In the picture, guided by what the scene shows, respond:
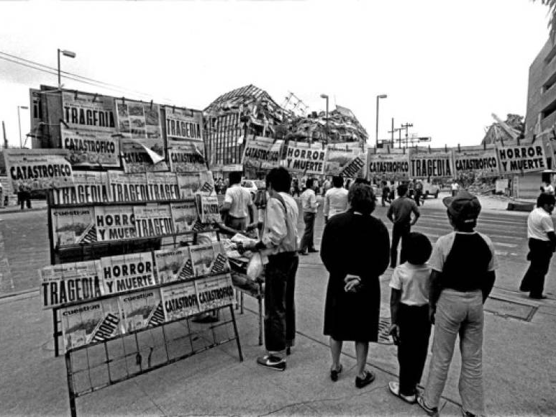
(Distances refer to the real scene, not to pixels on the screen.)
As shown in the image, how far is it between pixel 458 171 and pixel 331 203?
9.84 ft

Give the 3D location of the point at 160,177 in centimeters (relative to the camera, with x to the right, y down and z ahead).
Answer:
(-120, -31, 347)

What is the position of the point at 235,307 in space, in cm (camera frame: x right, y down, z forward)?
(-61, 143, 488)

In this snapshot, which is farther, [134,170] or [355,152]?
[355,152]

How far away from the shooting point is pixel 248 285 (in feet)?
13.5

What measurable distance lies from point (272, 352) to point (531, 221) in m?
4.78

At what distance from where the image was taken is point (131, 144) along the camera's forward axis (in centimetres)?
330

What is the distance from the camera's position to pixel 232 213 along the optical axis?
6.67 metres

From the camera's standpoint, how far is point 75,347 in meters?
2.73

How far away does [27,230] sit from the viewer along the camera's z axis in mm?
13097

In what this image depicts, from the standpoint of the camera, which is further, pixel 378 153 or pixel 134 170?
pixel 378 153

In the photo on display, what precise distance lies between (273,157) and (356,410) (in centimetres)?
348

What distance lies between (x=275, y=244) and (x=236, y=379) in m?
1.31

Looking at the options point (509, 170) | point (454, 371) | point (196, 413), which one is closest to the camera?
point (196, 413)

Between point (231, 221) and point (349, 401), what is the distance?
4.46 meters

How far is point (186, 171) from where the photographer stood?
3.66 metres

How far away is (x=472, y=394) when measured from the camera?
2.56m

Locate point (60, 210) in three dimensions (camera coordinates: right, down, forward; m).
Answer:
(-1.87, 0.01, 2.92)

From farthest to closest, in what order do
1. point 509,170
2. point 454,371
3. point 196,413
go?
point 509,170 > point 454,371 > point 196,413

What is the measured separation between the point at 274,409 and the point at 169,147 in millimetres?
2650

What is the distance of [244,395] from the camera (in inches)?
115

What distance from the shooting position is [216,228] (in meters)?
3.78

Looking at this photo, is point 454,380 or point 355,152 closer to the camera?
point 454,380
